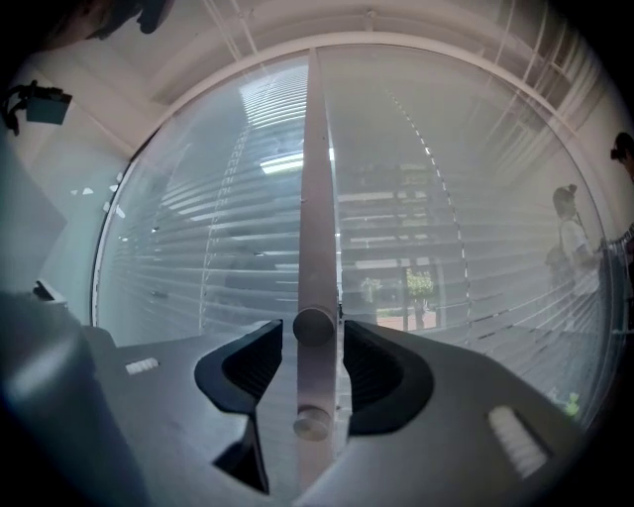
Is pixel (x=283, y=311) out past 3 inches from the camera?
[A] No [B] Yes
B

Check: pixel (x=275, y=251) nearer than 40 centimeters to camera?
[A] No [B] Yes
B

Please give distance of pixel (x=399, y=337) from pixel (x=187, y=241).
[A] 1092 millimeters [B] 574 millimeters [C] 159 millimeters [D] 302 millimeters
D

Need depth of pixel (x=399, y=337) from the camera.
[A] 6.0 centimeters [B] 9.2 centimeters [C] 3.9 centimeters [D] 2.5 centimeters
A

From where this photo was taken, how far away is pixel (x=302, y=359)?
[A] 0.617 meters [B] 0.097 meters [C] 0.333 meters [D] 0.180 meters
B

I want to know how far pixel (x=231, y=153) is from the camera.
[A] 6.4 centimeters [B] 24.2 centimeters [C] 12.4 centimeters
B

